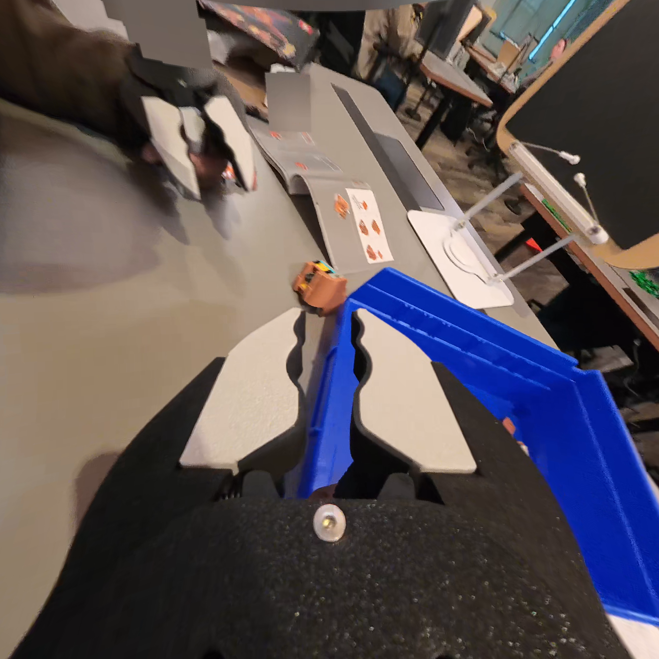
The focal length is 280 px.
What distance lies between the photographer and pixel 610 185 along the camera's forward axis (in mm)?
379

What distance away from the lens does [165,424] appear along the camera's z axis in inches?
2.80

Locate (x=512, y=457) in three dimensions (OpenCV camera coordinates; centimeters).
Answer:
(4.4, 3.0, 6.6)

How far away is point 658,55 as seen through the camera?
1.153ft

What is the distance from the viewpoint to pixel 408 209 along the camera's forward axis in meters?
0.547

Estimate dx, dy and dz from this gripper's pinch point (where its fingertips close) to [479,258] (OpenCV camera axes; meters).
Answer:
(0.300, -0.134, 0.409)

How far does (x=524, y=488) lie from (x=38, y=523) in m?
0.256

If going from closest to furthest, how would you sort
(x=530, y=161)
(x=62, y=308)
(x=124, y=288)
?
(x=62, y=308)
(x=124, y=288)
(x=530, y=161)

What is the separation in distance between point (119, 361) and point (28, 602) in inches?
5.65

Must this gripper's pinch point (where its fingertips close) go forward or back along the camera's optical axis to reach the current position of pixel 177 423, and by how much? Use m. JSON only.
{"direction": "back", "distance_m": 0.073}

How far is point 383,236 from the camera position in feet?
1.434

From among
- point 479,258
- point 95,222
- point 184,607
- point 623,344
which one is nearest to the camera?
point 184,607

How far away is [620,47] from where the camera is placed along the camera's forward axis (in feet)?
1.237

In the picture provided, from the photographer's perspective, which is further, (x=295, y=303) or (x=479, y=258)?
(x=479, y=258)

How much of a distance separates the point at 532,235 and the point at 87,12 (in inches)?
73.65

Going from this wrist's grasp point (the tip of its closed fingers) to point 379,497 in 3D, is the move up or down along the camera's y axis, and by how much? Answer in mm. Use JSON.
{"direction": "down", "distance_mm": 43}

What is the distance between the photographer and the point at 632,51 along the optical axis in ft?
1.207

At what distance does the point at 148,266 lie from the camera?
0.276m

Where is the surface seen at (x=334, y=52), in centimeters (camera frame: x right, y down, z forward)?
(3.5, -194.7, 194.3)

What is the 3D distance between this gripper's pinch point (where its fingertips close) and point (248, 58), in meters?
0.732

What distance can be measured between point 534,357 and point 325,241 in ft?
0.939

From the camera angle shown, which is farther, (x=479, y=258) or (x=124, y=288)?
(x=479, y=258)

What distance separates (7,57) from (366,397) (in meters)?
0.466

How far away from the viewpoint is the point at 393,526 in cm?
5.0

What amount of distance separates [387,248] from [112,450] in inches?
15.99

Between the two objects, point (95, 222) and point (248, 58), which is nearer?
point (95, 222)

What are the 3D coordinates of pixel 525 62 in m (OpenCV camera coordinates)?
(2.826, -3.839, 3.983)
